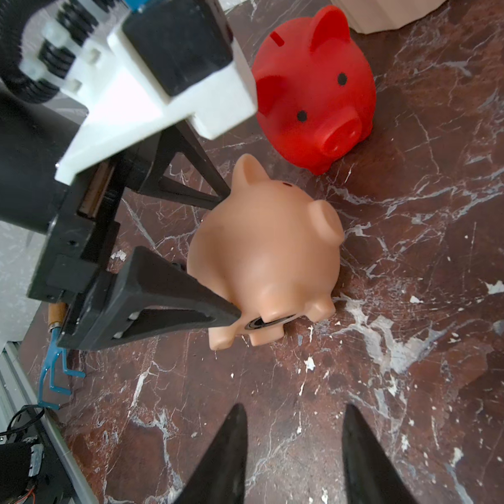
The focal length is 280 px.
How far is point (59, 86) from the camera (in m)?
0.114
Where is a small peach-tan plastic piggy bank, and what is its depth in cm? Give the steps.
Pixel: (265, 244)
Endpoints: (219, 349), (309, 196)
Size in pixels = sqrt((309 - 219)^2 + (349 - 196)^2) = 178 px
Physical size: about 11.6 cm
Distance = focal length * physical size / size in pixels = 280 * 11.6 / 178 = 18.2 cm
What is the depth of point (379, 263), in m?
0.230
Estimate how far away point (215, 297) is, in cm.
15.8
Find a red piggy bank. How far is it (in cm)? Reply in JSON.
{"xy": [316, 90], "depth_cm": 20.4}
